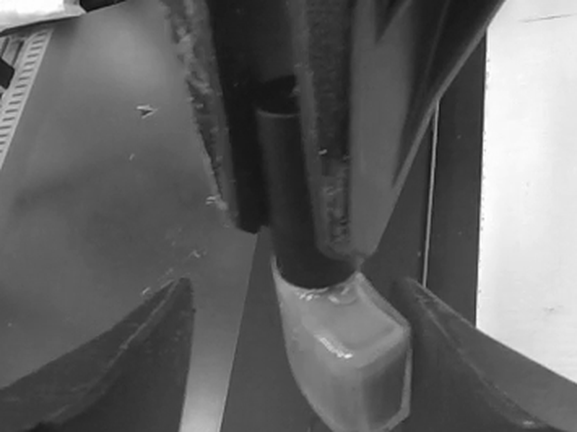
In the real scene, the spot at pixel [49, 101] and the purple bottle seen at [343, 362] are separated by 0.65 m, point to point.
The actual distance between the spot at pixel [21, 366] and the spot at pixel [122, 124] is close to 0.24 m.
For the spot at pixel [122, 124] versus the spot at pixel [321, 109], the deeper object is the spot at pixel [122, 124].
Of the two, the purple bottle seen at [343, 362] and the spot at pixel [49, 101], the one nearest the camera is the purple bottle seen at [343, 362].
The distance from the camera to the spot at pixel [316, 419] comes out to 0.40 m.
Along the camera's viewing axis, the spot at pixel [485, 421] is 0.07 m out.
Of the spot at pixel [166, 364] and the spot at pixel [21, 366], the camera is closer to the spot at pixel [166, 364].
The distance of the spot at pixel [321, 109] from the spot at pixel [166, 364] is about 0.05 m.
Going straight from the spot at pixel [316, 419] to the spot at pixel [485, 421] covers 0.35 m.
